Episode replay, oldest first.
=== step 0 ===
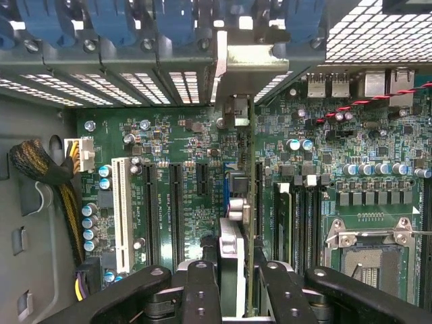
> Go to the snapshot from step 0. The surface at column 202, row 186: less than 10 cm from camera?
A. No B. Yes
A
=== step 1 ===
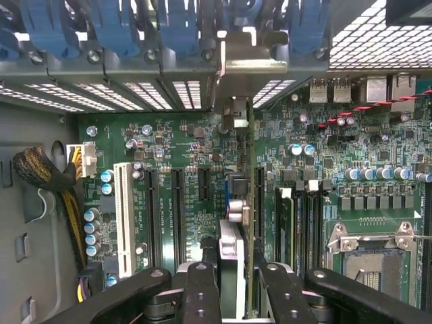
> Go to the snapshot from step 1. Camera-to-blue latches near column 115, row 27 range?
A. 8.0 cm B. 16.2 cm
A
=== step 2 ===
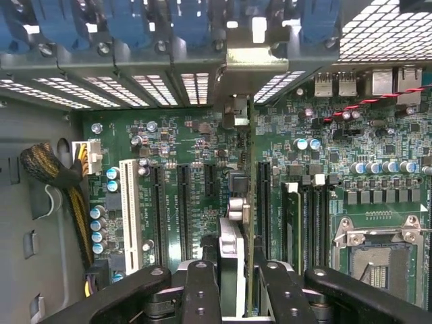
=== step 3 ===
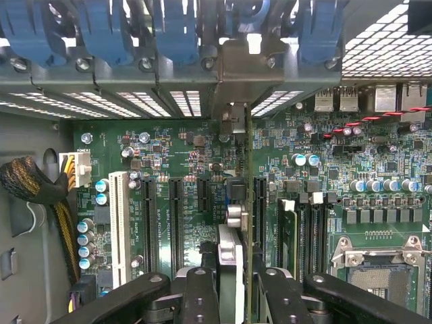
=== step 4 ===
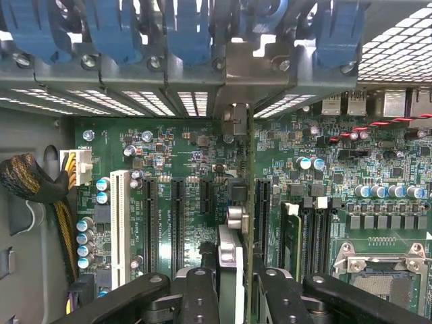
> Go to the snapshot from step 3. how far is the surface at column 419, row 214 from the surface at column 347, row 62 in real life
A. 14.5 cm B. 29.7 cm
A
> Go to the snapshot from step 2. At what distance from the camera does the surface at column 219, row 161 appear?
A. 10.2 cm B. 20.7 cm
B
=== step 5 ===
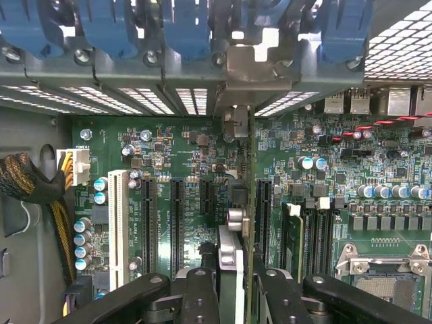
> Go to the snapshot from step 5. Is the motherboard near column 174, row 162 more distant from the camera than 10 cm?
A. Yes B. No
A
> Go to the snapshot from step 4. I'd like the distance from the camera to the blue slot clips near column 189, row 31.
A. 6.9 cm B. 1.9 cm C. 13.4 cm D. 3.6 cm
A
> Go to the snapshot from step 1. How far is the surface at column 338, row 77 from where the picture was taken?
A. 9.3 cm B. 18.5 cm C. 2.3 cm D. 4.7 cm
B
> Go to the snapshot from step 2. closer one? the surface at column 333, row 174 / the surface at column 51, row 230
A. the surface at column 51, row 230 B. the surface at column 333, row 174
A
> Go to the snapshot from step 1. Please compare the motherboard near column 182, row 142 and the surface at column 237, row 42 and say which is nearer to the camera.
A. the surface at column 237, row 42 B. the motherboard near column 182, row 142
A
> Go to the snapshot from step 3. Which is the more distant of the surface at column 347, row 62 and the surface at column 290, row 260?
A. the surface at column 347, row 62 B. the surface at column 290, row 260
B
